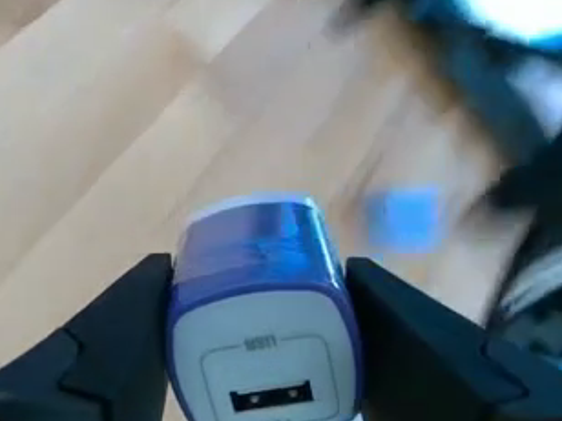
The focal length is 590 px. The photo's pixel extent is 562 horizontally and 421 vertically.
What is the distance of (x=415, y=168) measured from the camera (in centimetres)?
52.0

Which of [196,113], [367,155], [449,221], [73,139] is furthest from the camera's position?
[449,221]

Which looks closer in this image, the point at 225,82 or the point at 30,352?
the point at 30,352

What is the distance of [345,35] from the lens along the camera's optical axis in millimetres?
489

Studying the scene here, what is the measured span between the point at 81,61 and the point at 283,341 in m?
0.303

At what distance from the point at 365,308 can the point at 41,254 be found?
0.866 feet

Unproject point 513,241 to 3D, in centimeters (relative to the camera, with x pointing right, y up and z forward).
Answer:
(21.6, -2.8, 59.5)

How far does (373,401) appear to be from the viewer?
9.1 cm

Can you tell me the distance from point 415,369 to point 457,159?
504 millimetres

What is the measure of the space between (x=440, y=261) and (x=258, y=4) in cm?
26.2

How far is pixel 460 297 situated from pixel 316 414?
46.7 centimetres

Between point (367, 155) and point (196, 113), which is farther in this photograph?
point (367, 155)

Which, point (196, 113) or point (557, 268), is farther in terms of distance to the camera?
point (557, 268)

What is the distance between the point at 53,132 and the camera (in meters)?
0.326

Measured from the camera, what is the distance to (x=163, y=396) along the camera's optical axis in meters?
0.092

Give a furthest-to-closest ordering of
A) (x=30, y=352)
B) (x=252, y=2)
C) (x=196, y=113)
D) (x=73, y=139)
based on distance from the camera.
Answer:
(x=252, y=2) > (x=196, y=113) > (x=73, y=139) > (x=30, y=352)

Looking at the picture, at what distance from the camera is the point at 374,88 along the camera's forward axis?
502 millimetres

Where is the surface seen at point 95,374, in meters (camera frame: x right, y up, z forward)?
(-0.020, -0.018, 0.062)

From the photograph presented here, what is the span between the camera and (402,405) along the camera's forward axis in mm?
82

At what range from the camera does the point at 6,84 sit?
0.312m

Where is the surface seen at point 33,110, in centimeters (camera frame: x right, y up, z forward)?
(-14.2, 5.7, 32.0)

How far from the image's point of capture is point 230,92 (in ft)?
1.343

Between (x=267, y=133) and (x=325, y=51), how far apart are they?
0.317 ft
